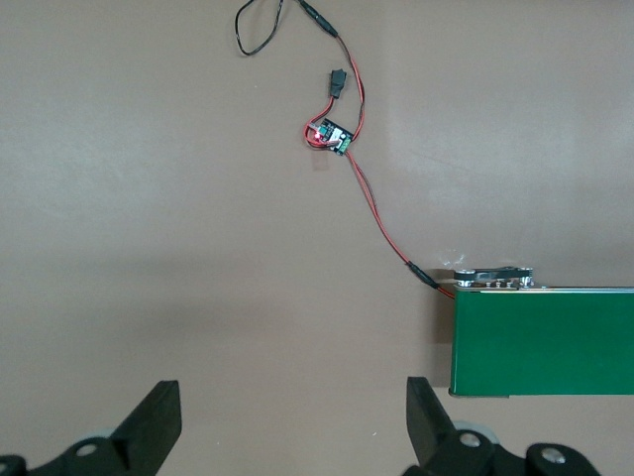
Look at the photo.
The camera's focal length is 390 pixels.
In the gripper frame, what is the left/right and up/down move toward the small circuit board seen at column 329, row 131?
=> 0.023 metres right and 0.187 metres up
